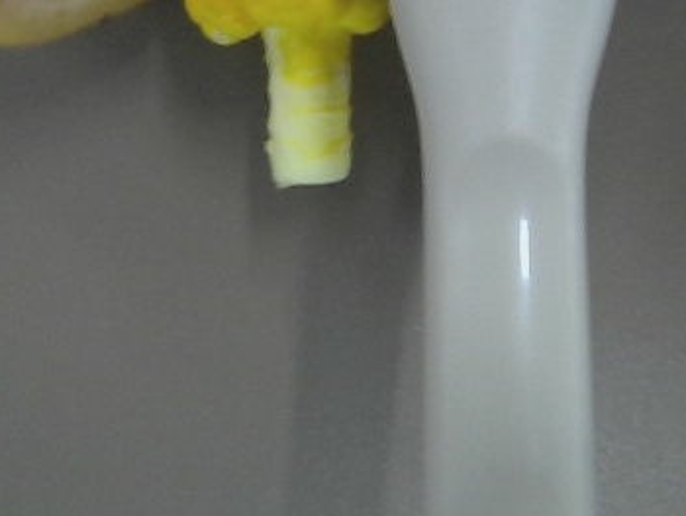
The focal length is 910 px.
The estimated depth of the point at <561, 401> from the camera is 12 cm.
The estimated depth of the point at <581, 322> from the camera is 12 cm.
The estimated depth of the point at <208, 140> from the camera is 21 cm.
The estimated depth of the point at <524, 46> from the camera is 12 cm.
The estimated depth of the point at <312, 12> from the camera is 16 cm.
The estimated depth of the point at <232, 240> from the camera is 22 cm.
